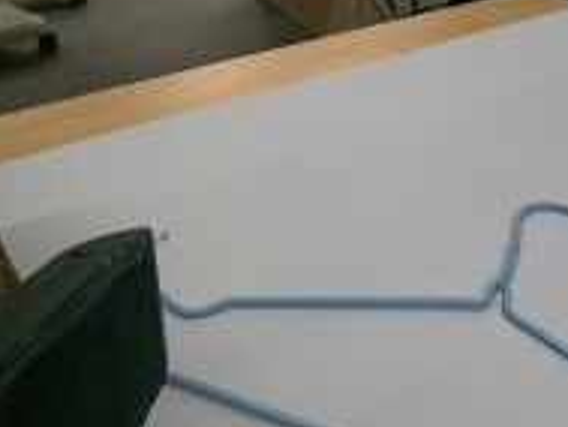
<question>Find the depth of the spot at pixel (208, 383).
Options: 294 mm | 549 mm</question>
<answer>294 mm</answer>
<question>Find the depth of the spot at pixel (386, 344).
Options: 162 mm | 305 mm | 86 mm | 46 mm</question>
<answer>305 mm</answer>
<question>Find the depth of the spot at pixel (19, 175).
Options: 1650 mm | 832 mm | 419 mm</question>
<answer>419 mm</answer>
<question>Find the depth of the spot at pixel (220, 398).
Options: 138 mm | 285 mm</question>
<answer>285 mm</answer>
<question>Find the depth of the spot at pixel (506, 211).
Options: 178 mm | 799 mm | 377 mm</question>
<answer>377 mm</answer>
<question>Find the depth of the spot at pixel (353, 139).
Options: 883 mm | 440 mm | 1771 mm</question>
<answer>440 mm</answer>
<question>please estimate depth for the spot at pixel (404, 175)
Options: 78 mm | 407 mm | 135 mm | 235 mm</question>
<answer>407 mm</answer>
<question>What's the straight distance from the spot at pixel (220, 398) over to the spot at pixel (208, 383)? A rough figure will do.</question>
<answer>11 mm.</answer>
